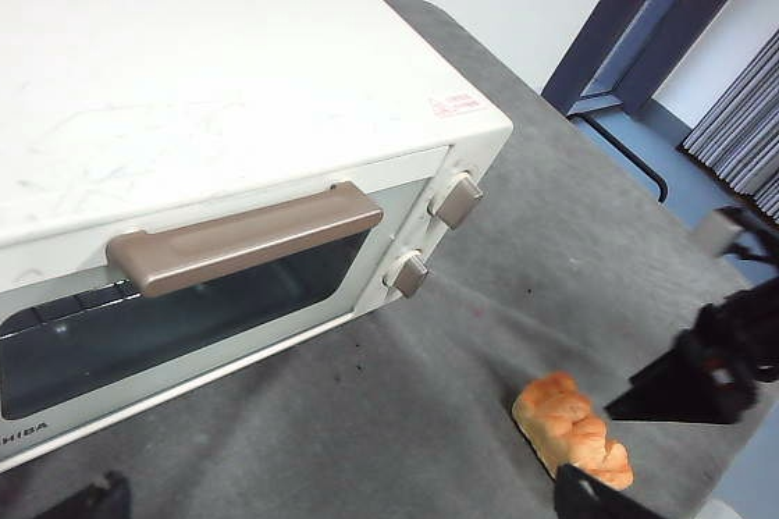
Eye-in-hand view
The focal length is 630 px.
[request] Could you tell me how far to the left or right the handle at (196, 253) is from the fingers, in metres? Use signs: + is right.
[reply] -0.060
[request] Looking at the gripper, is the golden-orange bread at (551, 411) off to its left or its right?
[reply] right
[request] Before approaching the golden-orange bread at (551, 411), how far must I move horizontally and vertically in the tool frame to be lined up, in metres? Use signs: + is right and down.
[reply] 0.162, 0.160
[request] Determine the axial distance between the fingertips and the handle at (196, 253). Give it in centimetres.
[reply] 14.3
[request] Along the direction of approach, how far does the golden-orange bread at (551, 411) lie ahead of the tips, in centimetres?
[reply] 34.0
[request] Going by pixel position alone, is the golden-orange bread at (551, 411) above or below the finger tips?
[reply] above
